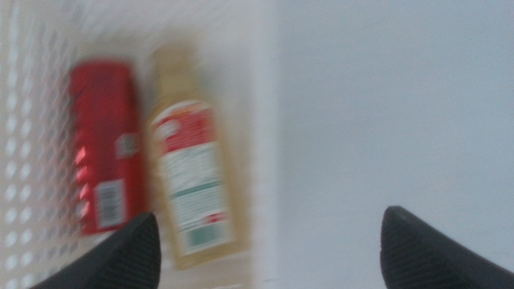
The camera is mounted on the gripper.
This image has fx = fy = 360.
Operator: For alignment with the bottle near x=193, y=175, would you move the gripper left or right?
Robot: Left.
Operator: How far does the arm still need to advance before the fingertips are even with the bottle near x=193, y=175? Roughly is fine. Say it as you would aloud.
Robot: One hundred forty-seven millimetres.
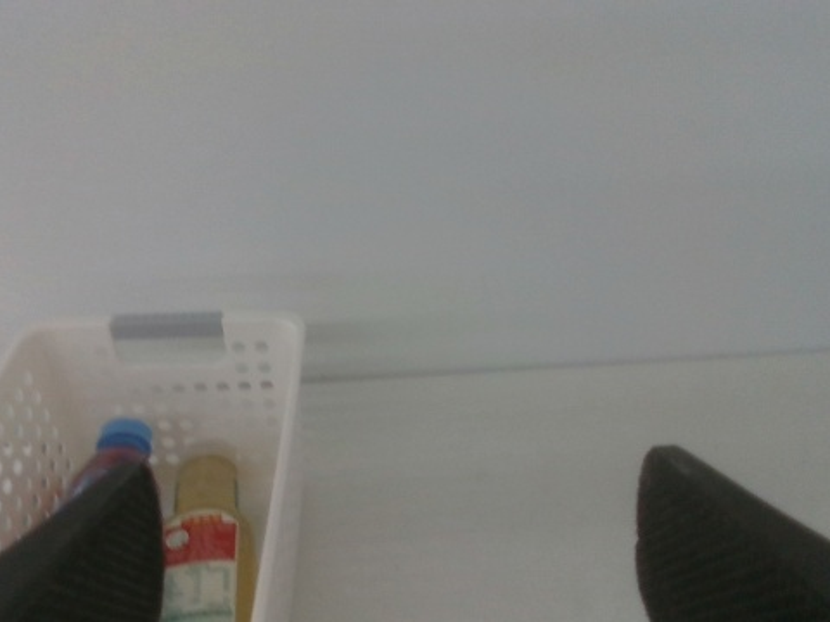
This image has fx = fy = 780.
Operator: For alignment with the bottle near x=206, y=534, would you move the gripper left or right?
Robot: Left.
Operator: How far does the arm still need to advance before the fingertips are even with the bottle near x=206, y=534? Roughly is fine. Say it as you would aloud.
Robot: Two hundred eighty-eight millimetres.
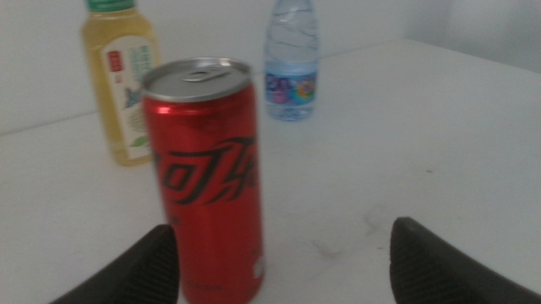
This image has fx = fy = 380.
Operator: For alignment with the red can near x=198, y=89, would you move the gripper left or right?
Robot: Left.
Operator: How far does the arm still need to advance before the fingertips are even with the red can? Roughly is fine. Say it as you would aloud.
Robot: Seventy-five millimetres.
